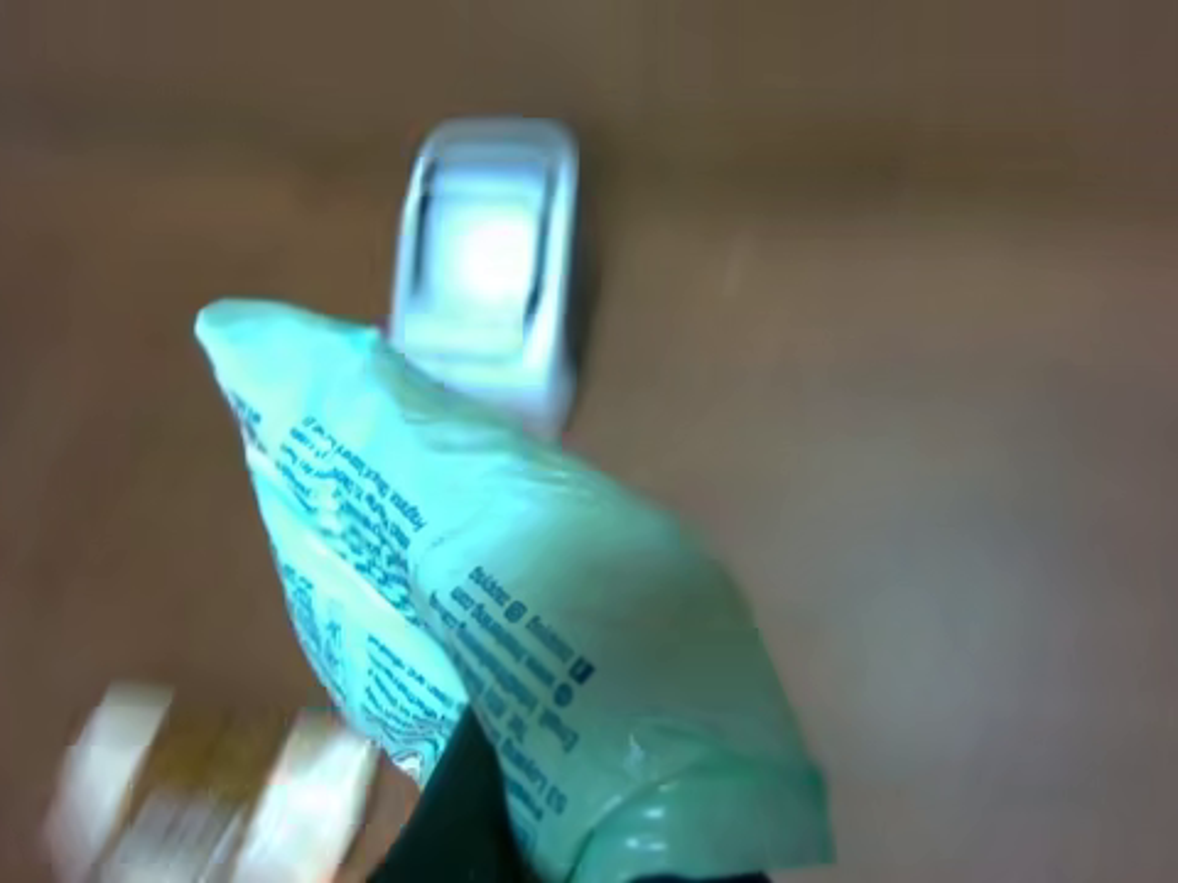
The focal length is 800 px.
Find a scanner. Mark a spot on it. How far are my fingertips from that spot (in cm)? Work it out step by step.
Where the fingertips would meet: pixel (592, 730), depth ~ 9.5 cm
Scanner: pixel (484, 258), depth ~ 39.4 cm
Forward = object depth - fingertip depth = 39.4 - 9.5 = 29.9 cm
Right of the fingertips ~ -5.4 cm
Down from the fingertips ~ -12.3 cm
Total distance = sqrt(forward**2 + right**2 + down**2) = sqrt(29.9**2 + (-5.4)**2 + (-12.3)**2) = 32.8 cm
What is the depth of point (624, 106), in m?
0.381
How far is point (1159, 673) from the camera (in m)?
0.344
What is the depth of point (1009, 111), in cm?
33.8
